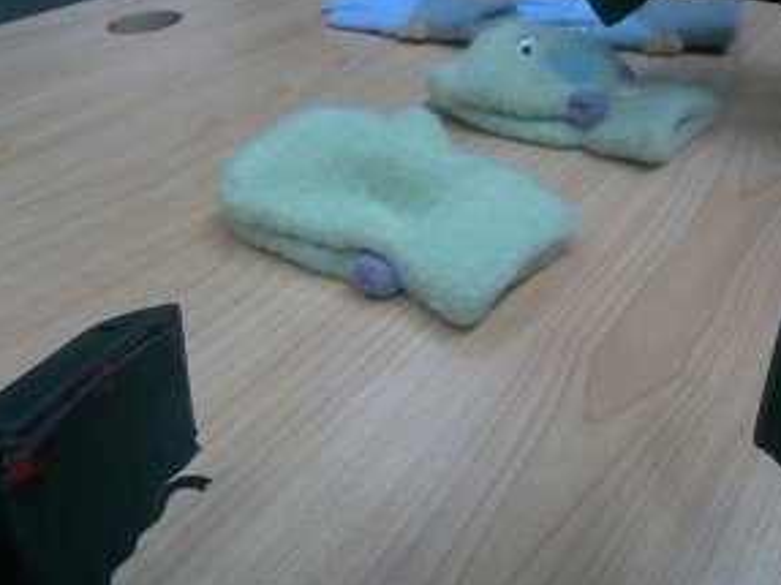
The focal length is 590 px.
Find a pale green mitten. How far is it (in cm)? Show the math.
Position in the image: (540, 85)
Edge pixels: (445, 65), (714, 119)
Apparent size = √((714 - 445)² + (119 - 65)²) = 274 px
True size ≈ 12.0 cm
Depth = focal length × true size / apparent size = 590 × 12.0 / 274 = 25.8 cm
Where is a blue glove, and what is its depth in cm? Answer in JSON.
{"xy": [412, 12], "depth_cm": 35.8}
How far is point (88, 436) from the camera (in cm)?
6.8
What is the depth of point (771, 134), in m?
0.257
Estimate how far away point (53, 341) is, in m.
0.177
